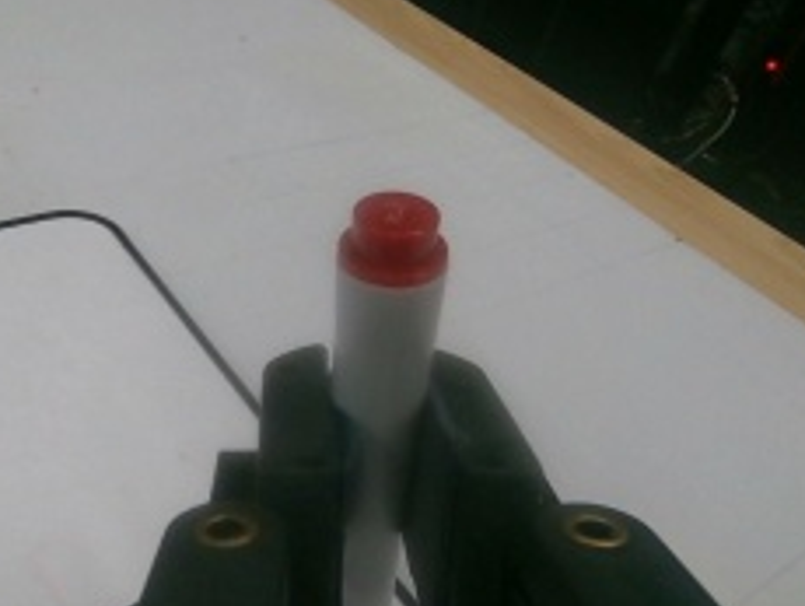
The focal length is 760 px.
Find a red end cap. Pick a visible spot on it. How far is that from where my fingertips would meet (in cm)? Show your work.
Where the fingertips would meet: at (363, 436), depth: about 11.2 cm
Red end cap: at (393, 250), depth: about 8.0 cm
Forward = object depth - fingertip depth = 8.0 - 11.2 = -3.2 cm
Right of the fingertips: about 0.1 cm
Down from the fingertips: about -2.1 cm
Total distance = sqrt(forward^2 + right^2 + down^2) = sqrt((-3.2)^2 + 0.1^2 + (-2.1)^2) = 3.8 cm
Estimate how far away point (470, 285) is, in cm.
27.8
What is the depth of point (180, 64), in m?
0.375
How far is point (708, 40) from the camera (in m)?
1.488
